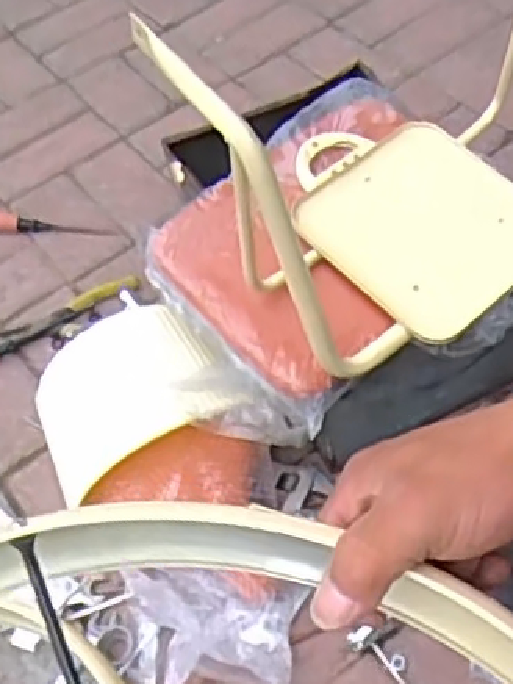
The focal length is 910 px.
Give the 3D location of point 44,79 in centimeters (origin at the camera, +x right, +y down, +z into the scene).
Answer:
(-32.7, -40.7, 139.2)

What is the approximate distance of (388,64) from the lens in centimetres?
133.9

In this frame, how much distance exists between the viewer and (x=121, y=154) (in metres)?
1.285

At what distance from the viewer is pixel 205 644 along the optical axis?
81.7cm

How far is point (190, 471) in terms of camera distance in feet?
2.848

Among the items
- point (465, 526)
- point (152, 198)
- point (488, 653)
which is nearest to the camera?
point (465, 526)

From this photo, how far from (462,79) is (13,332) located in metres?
0.715

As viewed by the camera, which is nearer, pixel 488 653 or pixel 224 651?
pixel 488 653

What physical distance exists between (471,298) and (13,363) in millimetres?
557

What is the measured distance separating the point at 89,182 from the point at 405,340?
2.066ft

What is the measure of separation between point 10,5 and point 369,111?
867 millimetres

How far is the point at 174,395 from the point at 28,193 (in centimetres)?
55.1

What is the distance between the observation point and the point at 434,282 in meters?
0.818

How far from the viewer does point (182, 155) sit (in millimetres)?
1042

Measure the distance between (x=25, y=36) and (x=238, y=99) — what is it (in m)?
0.403

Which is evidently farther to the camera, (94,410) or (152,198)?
(152,198)

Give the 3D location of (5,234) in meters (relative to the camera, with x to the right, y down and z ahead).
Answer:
(-0.329, -0.143, 1.199)

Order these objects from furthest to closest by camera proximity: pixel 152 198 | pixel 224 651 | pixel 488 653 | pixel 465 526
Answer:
pixel 152 198
pixel 224 651
pixel 488 653
pixel 465 526

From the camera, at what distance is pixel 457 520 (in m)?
0.364

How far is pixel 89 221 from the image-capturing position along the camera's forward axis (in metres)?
1.227

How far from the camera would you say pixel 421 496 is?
1.198 ft

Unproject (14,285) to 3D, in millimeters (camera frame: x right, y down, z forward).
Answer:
(-305, -73, 1158)
